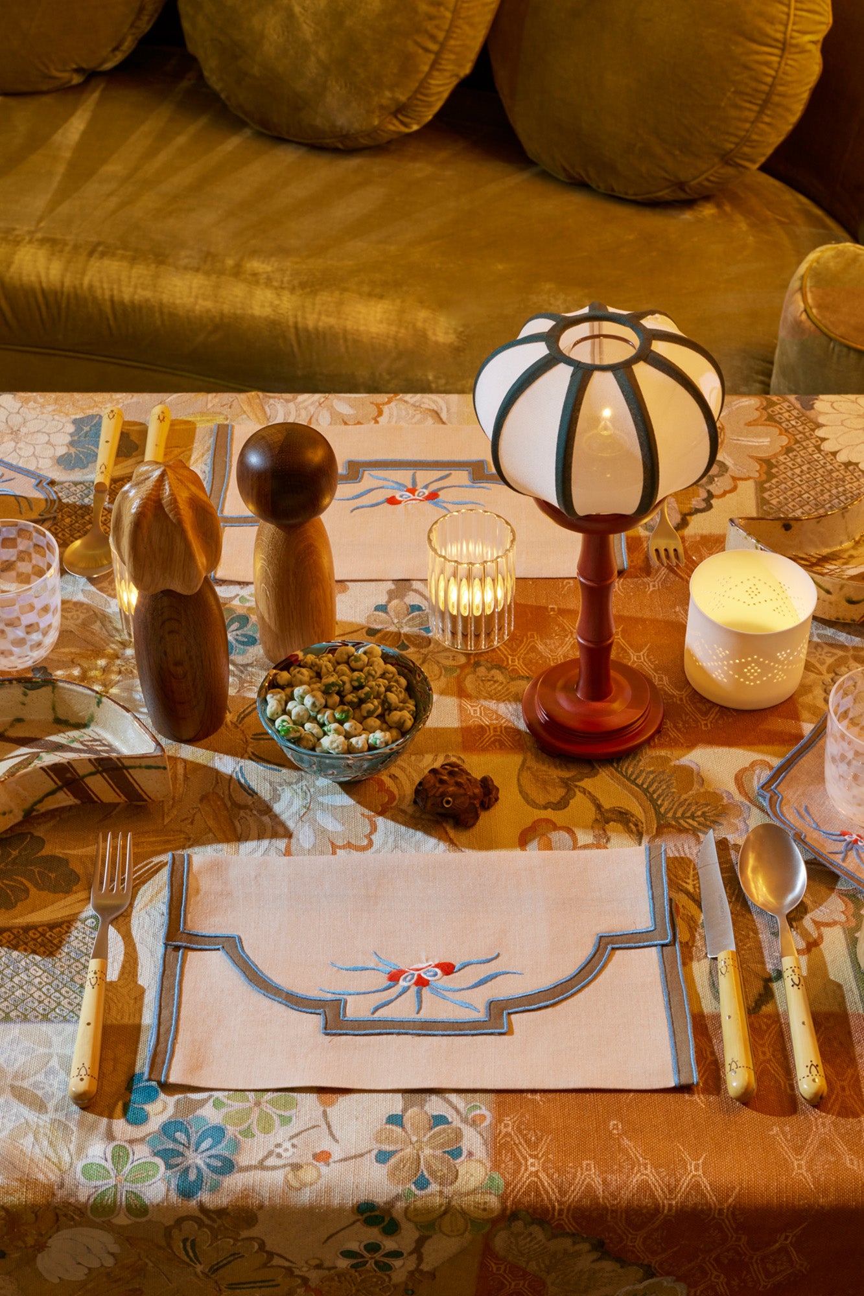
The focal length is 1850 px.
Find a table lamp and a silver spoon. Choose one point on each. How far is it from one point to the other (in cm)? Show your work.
Table lamp: at (598, 485), depth ≈ 136.8 cm
Silver spoon: at (777, 898), depth ≈ 141.5 cm
Offset across the image ≈ 34.2 cm
Depth offset = 141.5 - 136.8 = 4.7 cm
Total distance = √(offset across the image² + depth offset²) = √(34.2² + 4.7²) = 34.5 cm
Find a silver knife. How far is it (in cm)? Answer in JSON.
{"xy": [725, 973], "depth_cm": 135.8}
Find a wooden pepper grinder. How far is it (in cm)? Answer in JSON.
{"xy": [174, 597], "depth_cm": 148.0}
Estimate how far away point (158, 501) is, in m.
1.427
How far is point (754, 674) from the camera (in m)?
1.555
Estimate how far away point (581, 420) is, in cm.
135.3
